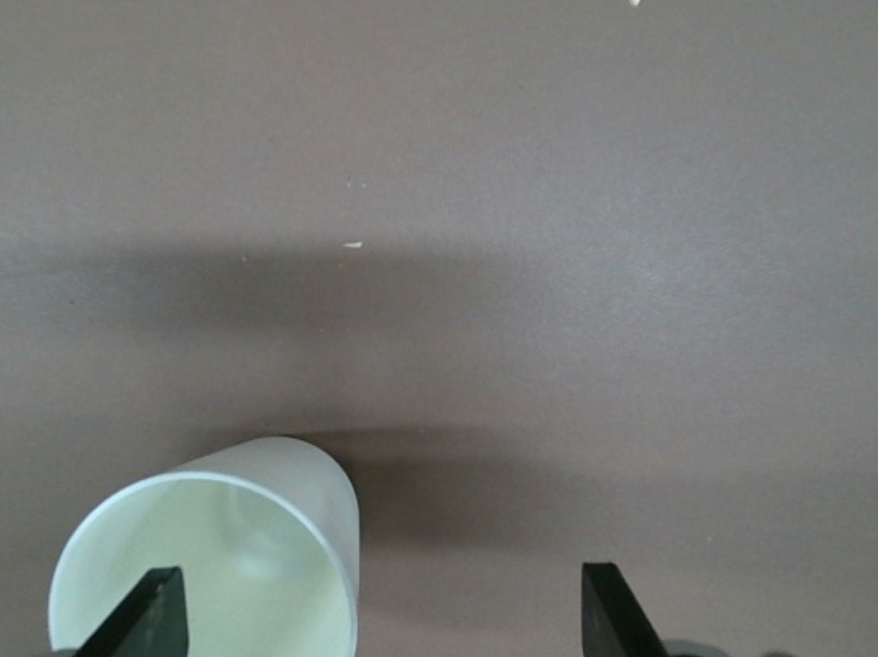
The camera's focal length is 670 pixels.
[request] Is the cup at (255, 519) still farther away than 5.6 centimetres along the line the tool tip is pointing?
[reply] yes
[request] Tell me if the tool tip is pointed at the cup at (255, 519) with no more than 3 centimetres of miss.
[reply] no
